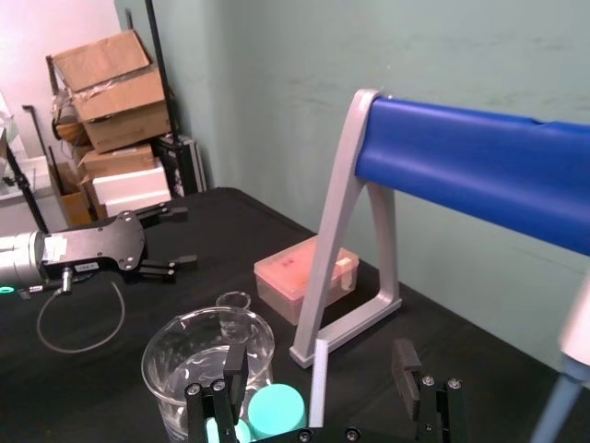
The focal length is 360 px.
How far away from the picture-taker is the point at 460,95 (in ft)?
2.057

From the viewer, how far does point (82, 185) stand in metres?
1.996

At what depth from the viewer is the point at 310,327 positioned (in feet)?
1.216

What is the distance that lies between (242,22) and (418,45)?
646 mm

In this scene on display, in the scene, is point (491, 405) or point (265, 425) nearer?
point (265, 425)

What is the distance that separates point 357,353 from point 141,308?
289 mm

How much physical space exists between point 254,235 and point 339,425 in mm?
378

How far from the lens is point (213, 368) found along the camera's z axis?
298 mm

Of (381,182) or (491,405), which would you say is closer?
(381,182)

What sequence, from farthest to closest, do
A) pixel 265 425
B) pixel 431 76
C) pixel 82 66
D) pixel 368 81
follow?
pixel 82 66
pixel 368 81
pixel 431 76
pixel 265 425

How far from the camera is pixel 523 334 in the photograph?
2.222ft

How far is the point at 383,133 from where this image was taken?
0.979 ft

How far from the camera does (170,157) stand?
1.654 m

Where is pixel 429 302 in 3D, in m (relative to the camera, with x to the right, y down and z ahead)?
(0.171, 0.098, 0.475)

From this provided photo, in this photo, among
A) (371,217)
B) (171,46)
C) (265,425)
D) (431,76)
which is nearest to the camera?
(265,425)

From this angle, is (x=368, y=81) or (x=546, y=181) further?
(x=368, y=81)

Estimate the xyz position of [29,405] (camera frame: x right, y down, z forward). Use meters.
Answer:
(-0.270, 0.179, 0.362)

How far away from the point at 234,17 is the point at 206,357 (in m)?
1.112

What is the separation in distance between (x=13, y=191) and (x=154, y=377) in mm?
1107

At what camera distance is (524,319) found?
0.665 metres

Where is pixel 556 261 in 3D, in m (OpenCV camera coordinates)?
(0.419, 0.056, 0.585)

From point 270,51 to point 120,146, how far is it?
0.987 metres

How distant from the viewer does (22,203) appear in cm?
106.3
